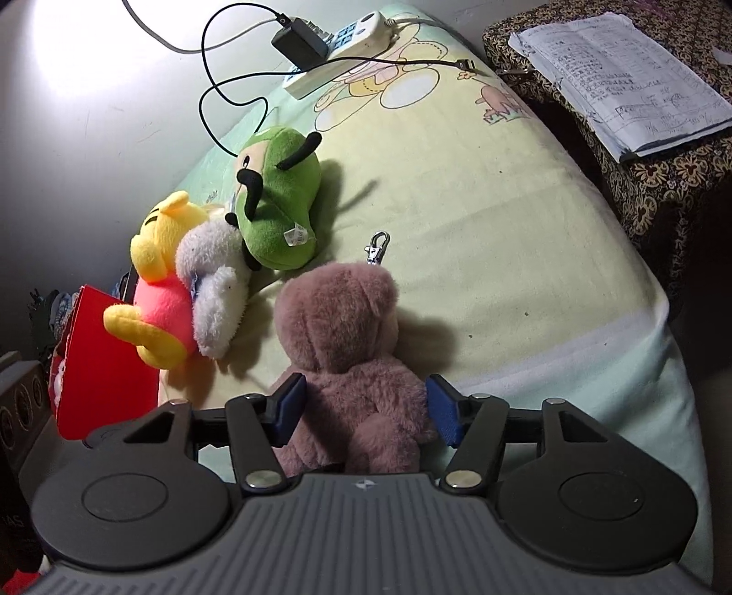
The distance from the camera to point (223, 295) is 10 in.
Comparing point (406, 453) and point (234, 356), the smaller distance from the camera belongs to point (406, 453).
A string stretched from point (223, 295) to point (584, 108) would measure 17 in.
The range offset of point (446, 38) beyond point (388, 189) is 2 in.
